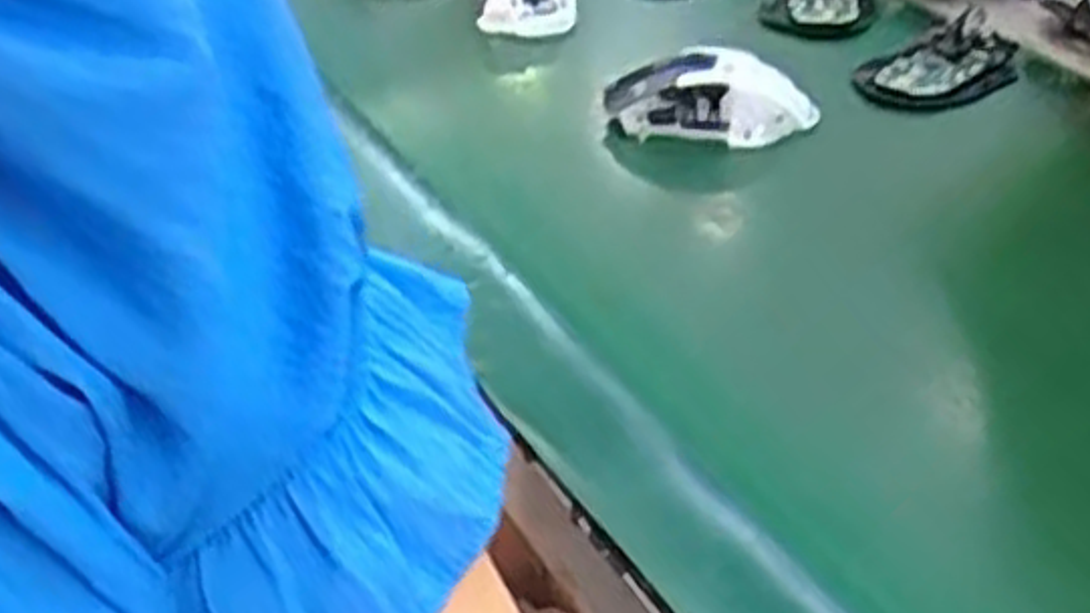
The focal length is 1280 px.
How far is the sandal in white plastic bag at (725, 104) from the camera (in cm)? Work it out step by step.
Opposite edges: (603, 91), (819, 108)
Actual span ≈ 12.0 cm
Span in pixels = √((819 − 603)² + (108 − 91)²) = 217 px
Depth = focal length × actual span ÷ span in pixels = 1280 × 12.0 ÷ 217 = 70.8 cm
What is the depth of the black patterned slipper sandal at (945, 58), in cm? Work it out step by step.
Opposite edges: (877, 105), (1005, 37)
Actual span ≈ 8.8 cm
Span in pixels = √((1005 − 877)² + (105 − 37)²) = 145 px
Depth = focal length × actual span ÷ span in pixels = 1280 × 8.8 ÷ 145 = 77.7 cm
